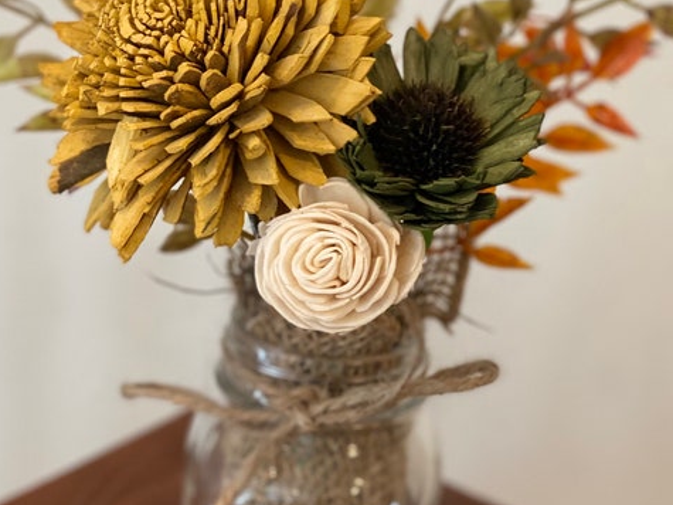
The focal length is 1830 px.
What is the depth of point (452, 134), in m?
0.498
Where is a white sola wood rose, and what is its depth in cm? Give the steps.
Position in the image: (335, 260)
Edge pixels: (255, 268), (424, 250)
Size in the image = √((424 − 255)² + (268 − 250)²) = 170 px
Physical size ≈ 4.6 cm
Depth = focal length × physical size ÷ size in the image = 1830 × 4.6 ÷ 170 = 49.5 cm
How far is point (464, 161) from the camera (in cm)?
49.7
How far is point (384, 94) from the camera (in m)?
0.509
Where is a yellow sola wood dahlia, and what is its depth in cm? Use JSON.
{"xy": [213, 71], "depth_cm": 47.4}
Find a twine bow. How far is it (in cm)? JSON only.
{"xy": [278, 429], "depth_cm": 56.5}
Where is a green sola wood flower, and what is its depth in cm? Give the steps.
Position in the image: (442, 132)
Edge pixels: (388, 213), (495, 54)
Size in the image = √((495 − 388)² + (213 − 54)²) = 192 px
Physical size ≈ 5.2 cm
Depth = focal length × physical size ÷ size in the image = 1830 × 5.2 ÷ 192 = 49.6 cm
